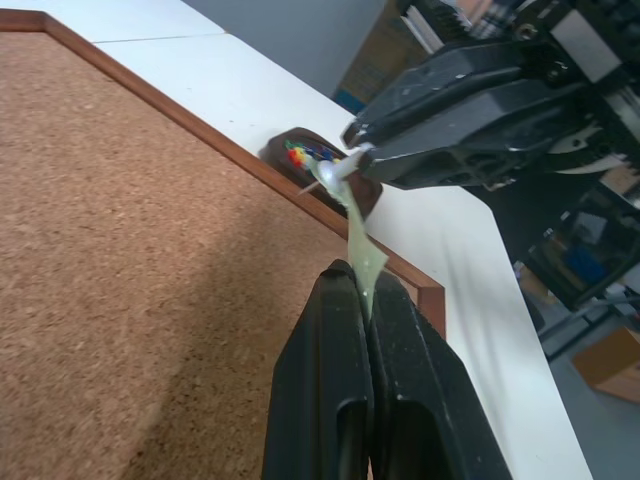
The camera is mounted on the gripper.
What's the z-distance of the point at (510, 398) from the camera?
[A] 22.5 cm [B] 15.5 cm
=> A
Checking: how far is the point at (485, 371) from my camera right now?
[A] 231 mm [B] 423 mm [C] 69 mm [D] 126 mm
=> A
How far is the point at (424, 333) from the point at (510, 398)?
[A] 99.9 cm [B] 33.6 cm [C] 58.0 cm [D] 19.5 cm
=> D
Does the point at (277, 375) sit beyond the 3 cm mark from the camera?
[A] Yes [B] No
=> A
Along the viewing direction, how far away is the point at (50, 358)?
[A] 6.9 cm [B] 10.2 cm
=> B
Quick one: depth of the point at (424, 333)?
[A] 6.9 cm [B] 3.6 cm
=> A
